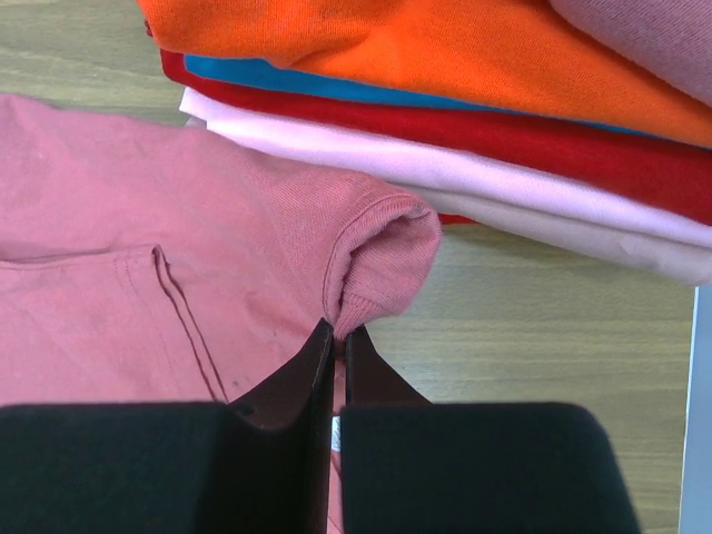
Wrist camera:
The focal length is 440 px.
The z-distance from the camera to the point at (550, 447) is 3.2 centimetres.
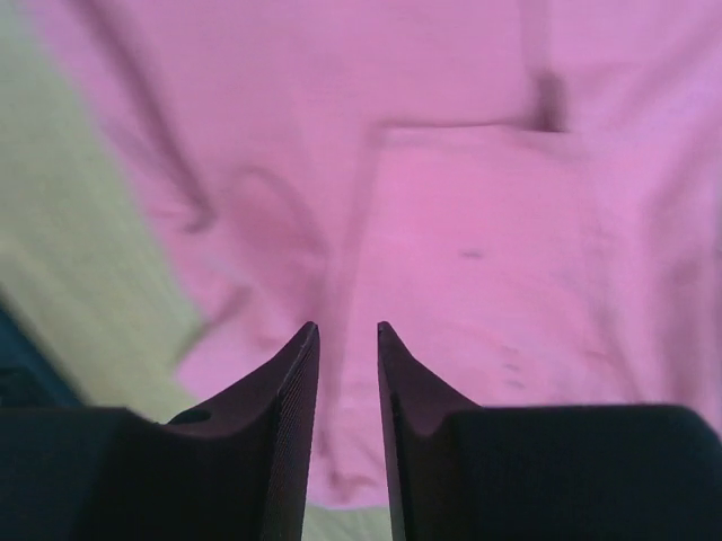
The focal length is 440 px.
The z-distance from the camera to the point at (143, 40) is 20.8 centimetres.
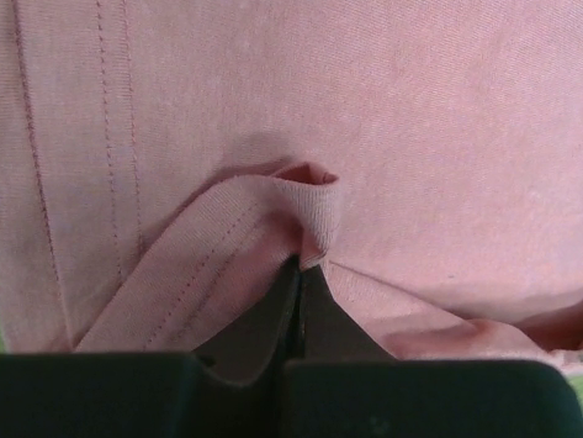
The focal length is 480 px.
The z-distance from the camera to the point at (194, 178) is 12.8 centimetres.
